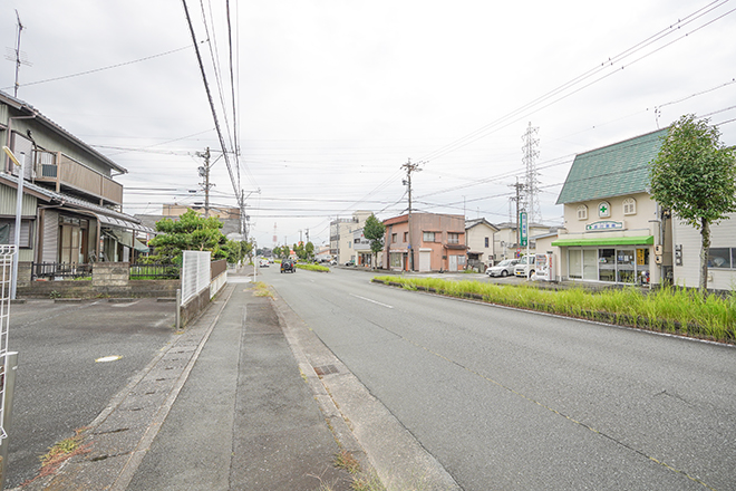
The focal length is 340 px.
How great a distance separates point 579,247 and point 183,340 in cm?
2363

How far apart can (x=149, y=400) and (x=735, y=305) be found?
10369 mm

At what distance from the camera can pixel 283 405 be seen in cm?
398

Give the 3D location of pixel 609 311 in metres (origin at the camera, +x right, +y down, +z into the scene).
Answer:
(6.16, 1.69, 8.68)

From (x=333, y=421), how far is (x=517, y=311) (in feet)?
28.1

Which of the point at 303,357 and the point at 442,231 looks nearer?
the point at 303,357

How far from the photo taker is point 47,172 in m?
14.5

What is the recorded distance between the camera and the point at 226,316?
1003cm

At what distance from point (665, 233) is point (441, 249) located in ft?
83.8

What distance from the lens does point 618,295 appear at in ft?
30.5

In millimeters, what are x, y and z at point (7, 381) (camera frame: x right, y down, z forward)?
(-2359, 886, 2225)

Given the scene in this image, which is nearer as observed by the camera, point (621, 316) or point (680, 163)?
point (621, 316)

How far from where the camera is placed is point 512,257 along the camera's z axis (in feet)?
164

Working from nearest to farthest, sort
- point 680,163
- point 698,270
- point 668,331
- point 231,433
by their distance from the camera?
point 231,433
point 668,331
point 680,163
point 698,270

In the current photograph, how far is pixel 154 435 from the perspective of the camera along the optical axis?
10.6 feet

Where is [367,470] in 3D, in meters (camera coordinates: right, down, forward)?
(0.00, 1.82, 2.75)

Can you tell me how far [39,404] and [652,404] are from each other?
6.92 metres

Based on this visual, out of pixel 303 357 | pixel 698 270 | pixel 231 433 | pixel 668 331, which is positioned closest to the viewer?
pixel 231 433

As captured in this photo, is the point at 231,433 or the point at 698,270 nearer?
the point at 231,433

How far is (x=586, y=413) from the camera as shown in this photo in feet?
12.1

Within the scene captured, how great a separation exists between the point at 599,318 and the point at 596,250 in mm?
15391

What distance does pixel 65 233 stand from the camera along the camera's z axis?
48.5ft

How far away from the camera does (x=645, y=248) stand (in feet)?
61.4
